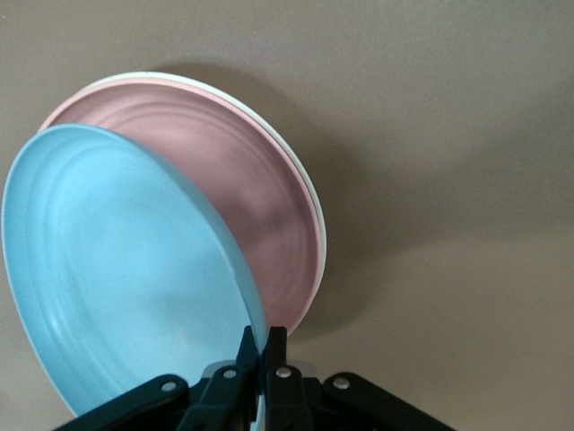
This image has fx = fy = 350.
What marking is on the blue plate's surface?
faint concentric rings
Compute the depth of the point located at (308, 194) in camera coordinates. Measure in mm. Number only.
191
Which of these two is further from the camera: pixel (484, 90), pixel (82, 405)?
pixel (82, 405)
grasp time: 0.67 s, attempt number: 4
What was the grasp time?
0.67 s
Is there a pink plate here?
yes
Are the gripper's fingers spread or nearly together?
nearly together
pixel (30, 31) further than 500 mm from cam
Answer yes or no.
No.
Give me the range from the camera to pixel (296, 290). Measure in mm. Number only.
212
